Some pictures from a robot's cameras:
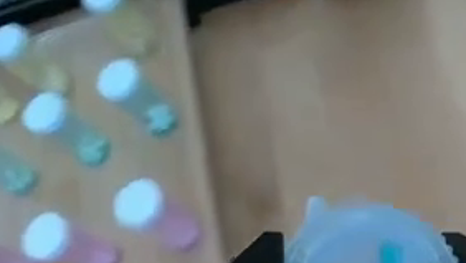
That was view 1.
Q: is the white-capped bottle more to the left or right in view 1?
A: Left.
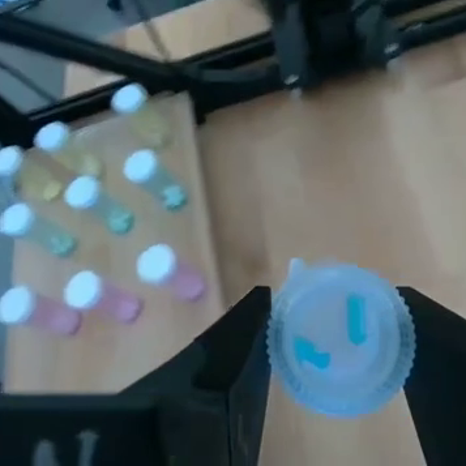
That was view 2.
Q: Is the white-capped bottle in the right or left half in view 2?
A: Left.
